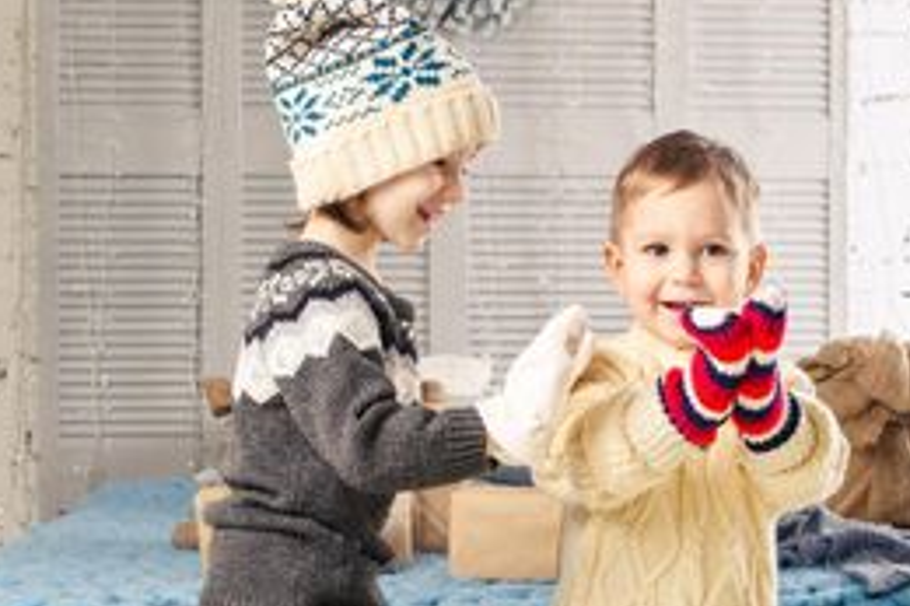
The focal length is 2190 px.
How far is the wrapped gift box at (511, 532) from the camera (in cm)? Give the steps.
Opposite edges: (447, 532), (561, 532)
Real size: about 12.9 cm
Apparent size = 561 - 447 = 114 px
Distance from the camera = focal length * real size / apparent size = 2190 * 12.9 / 114 = 247.8 cm
